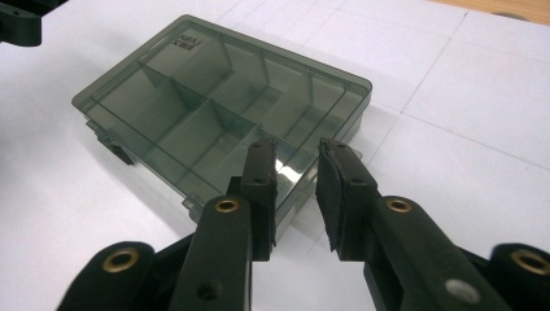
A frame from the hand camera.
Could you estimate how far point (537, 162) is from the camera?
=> 19.1cm or so.
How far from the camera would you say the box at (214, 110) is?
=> Estimated at 21.9cm.
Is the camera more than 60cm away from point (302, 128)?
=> no
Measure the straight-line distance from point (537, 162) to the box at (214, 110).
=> Looks like 23.1cm.
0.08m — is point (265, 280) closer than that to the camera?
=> no
